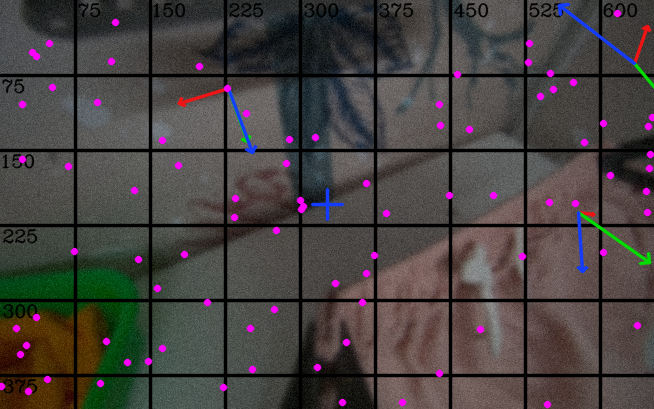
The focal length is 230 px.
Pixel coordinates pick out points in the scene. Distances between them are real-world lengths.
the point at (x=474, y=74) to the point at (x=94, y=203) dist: 26.9 inches
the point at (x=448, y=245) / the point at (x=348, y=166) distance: 13.3 inches
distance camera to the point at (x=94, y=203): 11.4 inches
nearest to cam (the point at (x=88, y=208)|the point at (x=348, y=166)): the point at (x=88, y=208)
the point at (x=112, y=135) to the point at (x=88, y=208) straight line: 4.1 inches
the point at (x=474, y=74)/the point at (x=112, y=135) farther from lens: the point at (x=474, y=74)
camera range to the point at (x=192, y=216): 14.5 inches
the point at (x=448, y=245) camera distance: 6.0 inches
